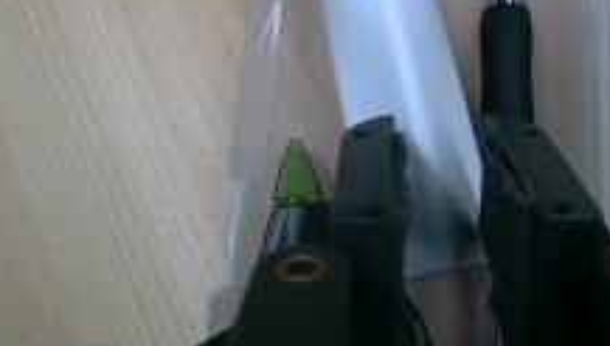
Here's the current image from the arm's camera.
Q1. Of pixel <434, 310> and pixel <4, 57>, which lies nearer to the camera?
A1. Pixel <434, 310>.

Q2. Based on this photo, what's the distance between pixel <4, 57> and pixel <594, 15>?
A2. 0.142 metres.

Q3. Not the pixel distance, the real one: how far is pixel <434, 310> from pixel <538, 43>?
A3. 0.066 metres.

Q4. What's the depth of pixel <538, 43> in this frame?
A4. 0.136 metres.

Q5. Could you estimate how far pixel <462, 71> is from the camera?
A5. 0.138 metres.

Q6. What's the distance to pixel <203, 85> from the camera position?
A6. 0.147 metres.

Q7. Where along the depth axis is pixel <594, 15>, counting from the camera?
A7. 0.135 metres.

